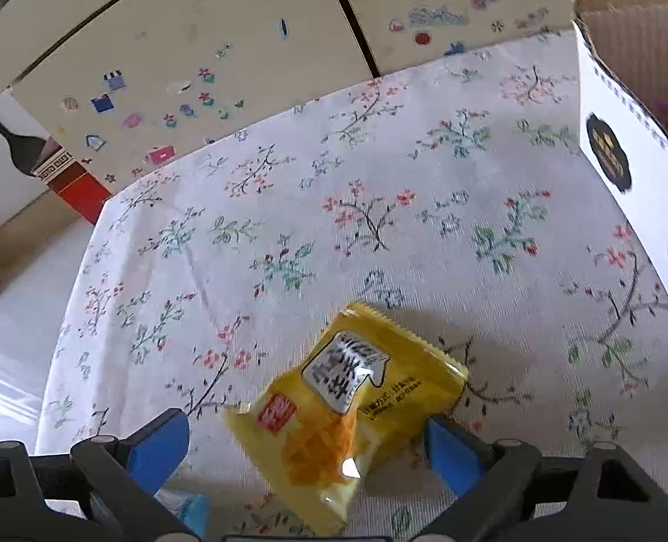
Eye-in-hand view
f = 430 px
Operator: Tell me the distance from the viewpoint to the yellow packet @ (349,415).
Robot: approx. 0.125 metres
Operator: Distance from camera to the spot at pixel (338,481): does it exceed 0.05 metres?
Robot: yes
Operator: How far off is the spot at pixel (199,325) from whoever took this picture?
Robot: approx. 0.229 metres
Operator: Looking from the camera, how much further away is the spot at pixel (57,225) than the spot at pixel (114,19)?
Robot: approx. 0.767 metres
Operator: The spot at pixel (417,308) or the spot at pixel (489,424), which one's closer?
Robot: the spot at pixel (489,424)
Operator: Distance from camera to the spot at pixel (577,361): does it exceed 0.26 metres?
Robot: no
